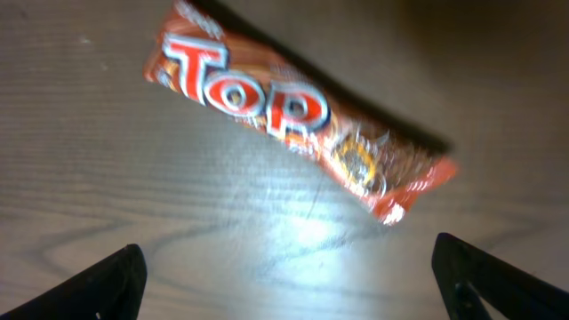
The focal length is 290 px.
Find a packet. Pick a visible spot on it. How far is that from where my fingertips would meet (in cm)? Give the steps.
Where the fingertips would meet: pixel (281, 264), depth ≈ 9.5 cm
Packet: pixel (216, 60), depth ≈ 14.9 cm
Forward = object depth - fingertip depth = 14.9 - 9.5 = 5.4 cm
Right of the fingertips ≈ -3.4 cm
Down from the fingertips ≈ -8.6 cm
Total distance = sqrt(forward^2 + right^2 + down^2) = sqrt(5.4^2 + (-3.4)^2 + (-8.6)^2) = 10.7 cm
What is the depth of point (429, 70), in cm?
15.4
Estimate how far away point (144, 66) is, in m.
0.172
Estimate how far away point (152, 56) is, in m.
0.169
